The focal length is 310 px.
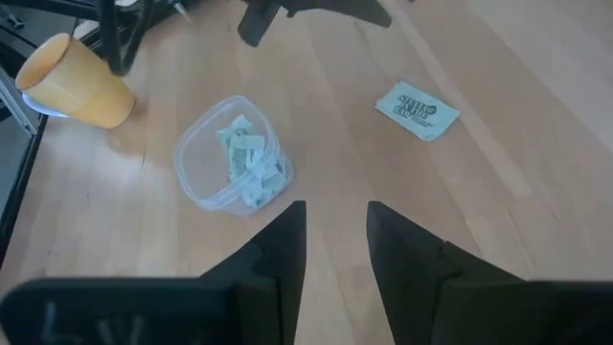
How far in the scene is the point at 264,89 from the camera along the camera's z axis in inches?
13.57

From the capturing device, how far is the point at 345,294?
21.2 cm

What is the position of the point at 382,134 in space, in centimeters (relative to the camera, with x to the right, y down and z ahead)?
(6.4, -3.1, 25.9)

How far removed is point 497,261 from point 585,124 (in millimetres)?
109

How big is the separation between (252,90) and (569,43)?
11.22 inches

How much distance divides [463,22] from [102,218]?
428 mm

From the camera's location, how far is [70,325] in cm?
3.5

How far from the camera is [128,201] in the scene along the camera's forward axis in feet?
1.15

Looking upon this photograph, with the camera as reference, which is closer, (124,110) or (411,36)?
(411,36)

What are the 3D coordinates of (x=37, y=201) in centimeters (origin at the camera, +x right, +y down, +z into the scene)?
(-37.4, 4.1, 42.9)

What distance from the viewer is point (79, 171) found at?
1.390ft

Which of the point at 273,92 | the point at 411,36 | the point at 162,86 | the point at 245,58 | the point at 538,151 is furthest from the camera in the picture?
the point at 162,86

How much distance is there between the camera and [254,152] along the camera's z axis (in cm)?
26.3

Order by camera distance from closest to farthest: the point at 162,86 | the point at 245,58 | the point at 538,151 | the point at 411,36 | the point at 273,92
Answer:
the point at 538,151 → the point at 411,36 → the point at 273,92 → the point at 245,58 → the point at 162,86

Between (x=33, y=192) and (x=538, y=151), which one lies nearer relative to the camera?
(x=538, y=151)

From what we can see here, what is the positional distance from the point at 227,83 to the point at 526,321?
1.253 feet

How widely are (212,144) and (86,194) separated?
220 millimetres

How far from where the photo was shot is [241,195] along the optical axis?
0.778ft

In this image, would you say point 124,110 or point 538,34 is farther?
point 124,110

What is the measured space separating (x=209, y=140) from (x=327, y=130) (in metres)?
0.11

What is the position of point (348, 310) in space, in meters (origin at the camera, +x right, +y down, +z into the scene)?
(0.028, 0.092, 0.206)

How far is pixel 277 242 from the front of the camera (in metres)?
0.07

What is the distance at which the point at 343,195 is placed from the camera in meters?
0.25
